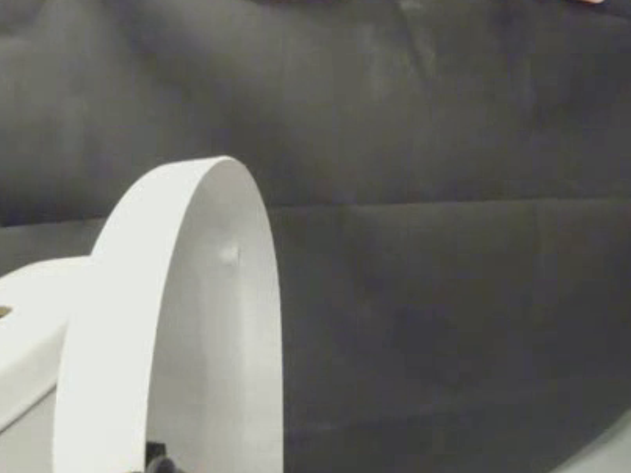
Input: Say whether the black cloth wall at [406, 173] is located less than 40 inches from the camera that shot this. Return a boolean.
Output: True
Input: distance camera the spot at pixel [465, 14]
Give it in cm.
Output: Approx. 66 centimetres.
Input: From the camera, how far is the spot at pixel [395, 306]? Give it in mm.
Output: Approx. 715 millimetres.
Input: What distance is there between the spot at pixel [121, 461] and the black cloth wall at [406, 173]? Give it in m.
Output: Approx. 0.62 metres.
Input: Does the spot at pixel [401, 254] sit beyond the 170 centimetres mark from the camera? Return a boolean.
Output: False
